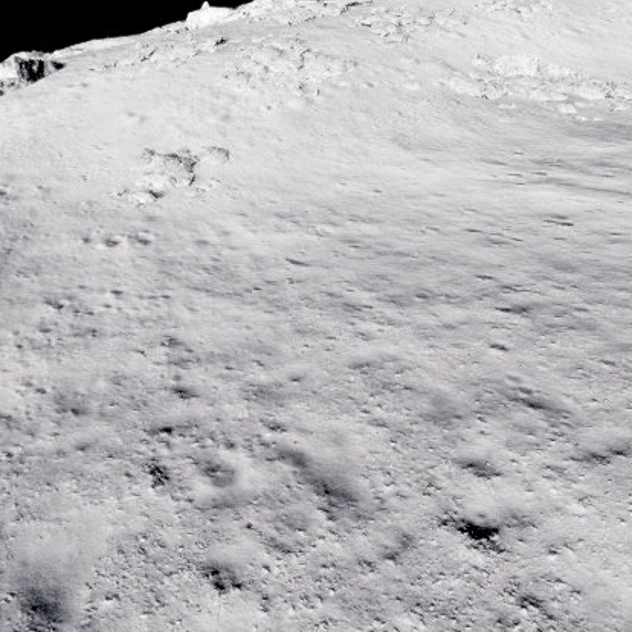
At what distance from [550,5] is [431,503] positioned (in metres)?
43.3

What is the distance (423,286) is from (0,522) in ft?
32.9

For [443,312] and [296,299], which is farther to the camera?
[296,299]

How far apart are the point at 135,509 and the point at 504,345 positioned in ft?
25.2

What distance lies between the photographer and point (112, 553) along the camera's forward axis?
24.5 feet

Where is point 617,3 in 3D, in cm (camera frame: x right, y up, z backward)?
(2477, 2564, -3715)

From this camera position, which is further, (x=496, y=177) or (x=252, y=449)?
(x=496, y=177)

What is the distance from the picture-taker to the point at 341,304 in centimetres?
1265

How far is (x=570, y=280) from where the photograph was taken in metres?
12.4

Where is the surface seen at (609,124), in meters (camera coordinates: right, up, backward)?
(14.44, 9.45, -22.90)

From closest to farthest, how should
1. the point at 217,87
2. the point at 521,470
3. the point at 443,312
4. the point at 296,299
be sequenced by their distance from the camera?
the point at 521,470 → the point at 443,312 → the point at 296,299 → the point at 217,87

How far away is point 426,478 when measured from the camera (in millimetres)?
8005

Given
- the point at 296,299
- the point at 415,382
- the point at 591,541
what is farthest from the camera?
the point at 296,299

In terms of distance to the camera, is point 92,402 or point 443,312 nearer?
point 92,402

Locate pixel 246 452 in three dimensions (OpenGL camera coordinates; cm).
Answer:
(-120, -231, -882)

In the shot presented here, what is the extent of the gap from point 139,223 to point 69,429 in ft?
33.5

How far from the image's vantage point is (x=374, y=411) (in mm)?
9339

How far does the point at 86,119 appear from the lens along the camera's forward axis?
26.6m

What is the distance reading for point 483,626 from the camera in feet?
20.4

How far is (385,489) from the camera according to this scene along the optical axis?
7.92 meters

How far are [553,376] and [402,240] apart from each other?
7.05 m

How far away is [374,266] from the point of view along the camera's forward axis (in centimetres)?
1416

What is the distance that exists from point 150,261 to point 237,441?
882 centimetres
